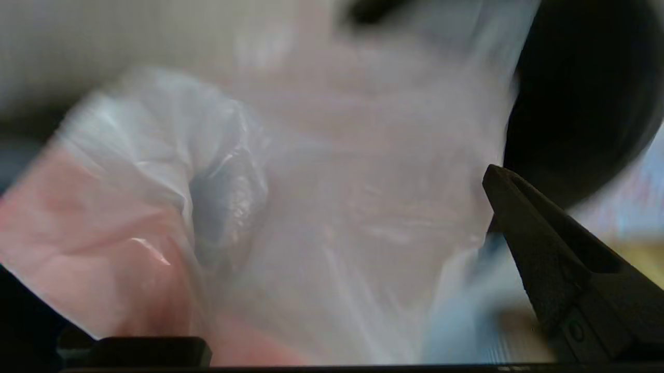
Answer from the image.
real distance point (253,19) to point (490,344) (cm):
72.4
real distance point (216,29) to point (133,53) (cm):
15.5
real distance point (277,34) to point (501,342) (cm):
67.2
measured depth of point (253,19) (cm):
48.5
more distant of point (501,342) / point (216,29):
point (501,342)
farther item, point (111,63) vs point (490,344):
point (490,344)
